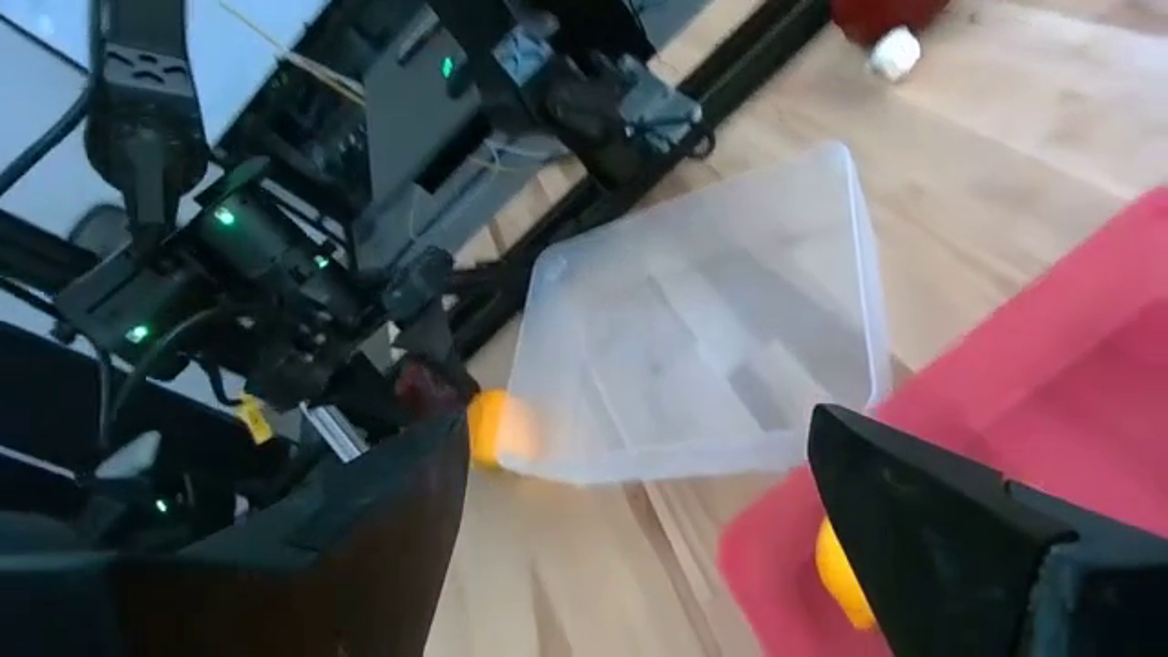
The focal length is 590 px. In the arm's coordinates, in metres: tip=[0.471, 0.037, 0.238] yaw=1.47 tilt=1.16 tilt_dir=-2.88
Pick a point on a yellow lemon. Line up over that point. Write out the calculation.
Yellow lemon: at (833, 583)
Spot straight below the gripper: (968, 645)
Gap right in the picture ≈ -0.038 m
Gap up in the picture ≈ 0.023 m
Picture right, in the arm's axes = (cos(yaw), sin(yaw)) = (cos(1.47), sin(1.47)) = (0.101, 0.995)
Picture up, in the arm's axes = (-sin(yaw), cos(yaw)) = (-0.995, 0.101)
Move = gap right × picture right + gap up × picture up = -0.038 × (0.101, 0.995) + 0.023 × (-0.995, 0.101) = (-0.027, -0.035) m
Target = tip + move = (0.471, 0.037) + (-0.027, -0.035) = (0.444, 0.002) m
Length of the move = √((-0.027)² + (-0.035)²) = 0.044 m
Lined up to begin with (within 0.02 m)? 0.044 ≥ 0.02, so no
